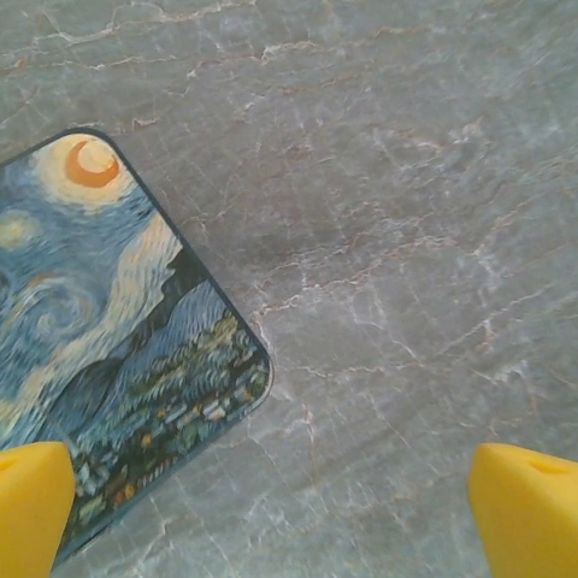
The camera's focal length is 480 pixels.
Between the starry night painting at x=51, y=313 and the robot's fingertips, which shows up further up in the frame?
The starry night painting at x=51, y=313 is further up in the frame.
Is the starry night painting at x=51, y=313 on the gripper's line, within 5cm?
No
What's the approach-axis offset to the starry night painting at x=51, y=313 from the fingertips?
7.5cm in the pointing direction.
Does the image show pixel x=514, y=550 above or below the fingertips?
In the image, pixel x=514, y=550 is below the fingertips.
